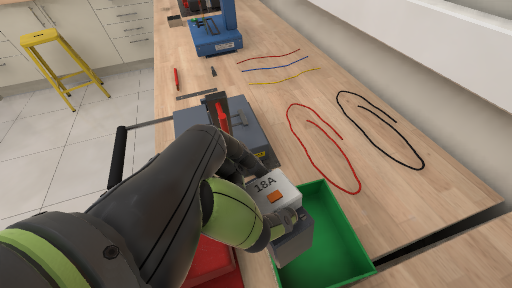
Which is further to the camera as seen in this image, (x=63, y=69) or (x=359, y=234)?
(x=63, y=69)

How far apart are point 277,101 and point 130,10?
233.7 cm

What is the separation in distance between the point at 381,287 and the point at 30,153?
257.9 centimetres

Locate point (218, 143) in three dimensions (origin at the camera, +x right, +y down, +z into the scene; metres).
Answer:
(-0.024, 0.000, 0.127)

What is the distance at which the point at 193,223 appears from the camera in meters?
0.080

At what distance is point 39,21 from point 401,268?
3070 millimetres

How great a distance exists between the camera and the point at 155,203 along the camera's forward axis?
0.073 meters

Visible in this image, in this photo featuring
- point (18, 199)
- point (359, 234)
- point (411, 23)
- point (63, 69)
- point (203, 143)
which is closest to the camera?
point (203, 143)

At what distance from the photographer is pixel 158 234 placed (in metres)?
0.068

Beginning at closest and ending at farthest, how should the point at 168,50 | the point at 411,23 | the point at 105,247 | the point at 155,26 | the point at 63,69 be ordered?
the point at 105,247 < the point at 411,23 < the point at 168,50 < the point at 155,26 < the point at 63,69

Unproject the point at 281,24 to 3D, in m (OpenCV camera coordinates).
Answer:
(0.133, -0.623, 1.037)

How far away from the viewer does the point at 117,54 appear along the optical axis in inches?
90.59

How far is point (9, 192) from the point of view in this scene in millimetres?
1483

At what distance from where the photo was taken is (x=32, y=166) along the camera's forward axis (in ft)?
5.352

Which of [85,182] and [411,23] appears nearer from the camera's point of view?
[411,23]

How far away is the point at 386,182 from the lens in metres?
0.434

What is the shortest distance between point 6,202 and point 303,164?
216.7 cm

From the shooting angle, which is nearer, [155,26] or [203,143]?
[203,143]

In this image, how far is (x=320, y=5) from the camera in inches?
27.21

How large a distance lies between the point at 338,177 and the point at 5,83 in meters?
3.451

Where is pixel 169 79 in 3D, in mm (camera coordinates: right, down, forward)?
(-324, -242, 746)

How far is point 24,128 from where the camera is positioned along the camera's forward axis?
193.9 centimetres

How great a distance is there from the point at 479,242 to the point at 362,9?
0.578 metres
